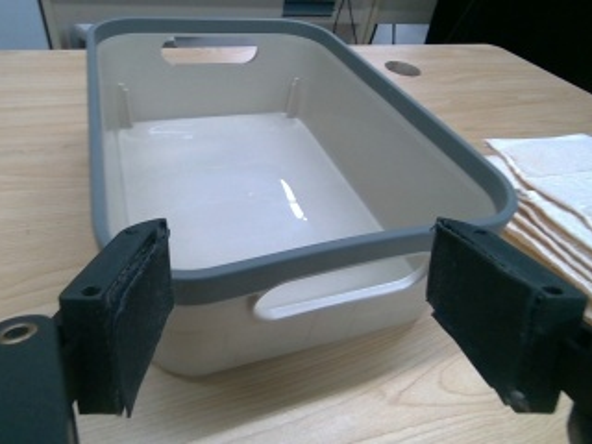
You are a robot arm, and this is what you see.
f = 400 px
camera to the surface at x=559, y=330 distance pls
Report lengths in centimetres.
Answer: The depth is 7 centimetres.
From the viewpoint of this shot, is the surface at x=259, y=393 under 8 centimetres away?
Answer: Nope.
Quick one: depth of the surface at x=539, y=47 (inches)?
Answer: Roughly 46 inches.
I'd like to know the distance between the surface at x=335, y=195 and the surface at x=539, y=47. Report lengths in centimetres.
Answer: approx 115 centimetres
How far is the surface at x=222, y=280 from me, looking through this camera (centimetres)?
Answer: Looks like 13 centimetres.
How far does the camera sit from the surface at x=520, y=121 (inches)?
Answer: I'd say 19 inches.
